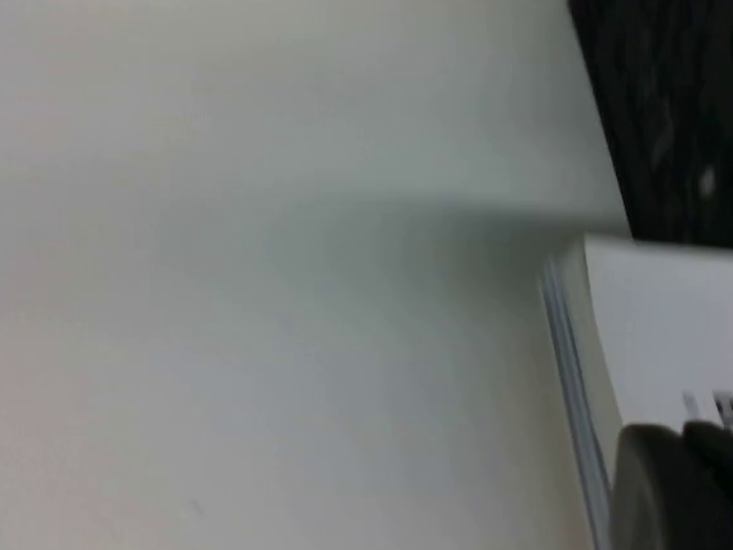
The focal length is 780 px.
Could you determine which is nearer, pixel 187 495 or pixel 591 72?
pixel 187 495

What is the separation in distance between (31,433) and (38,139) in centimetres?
14.9

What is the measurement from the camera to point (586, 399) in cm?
34.5

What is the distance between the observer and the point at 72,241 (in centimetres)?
35.7

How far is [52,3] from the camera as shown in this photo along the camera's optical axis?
0.431 meters

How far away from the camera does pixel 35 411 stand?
31.3cm

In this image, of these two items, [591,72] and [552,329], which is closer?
[552,329]

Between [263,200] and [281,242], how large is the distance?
2.7 cm

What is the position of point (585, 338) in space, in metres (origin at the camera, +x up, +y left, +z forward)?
(-0.028, -0.098, 0.348)

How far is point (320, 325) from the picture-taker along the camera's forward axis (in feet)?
1.235

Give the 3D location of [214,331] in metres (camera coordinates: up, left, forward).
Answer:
(-0.026, 0.069, 0.356)

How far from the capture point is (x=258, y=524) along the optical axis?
319 mm

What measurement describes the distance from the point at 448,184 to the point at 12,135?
23.0 centimetres

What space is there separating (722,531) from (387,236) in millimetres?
343

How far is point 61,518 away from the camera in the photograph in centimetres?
29.6

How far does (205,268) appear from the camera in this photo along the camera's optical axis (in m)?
0.372

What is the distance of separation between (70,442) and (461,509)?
17.1cm

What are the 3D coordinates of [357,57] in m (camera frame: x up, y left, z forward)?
(0.134, 0.006, 0.486)

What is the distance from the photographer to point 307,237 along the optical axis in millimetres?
401

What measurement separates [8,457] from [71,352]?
49 mm

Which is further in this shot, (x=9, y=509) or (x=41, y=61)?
(x=41, y=61)
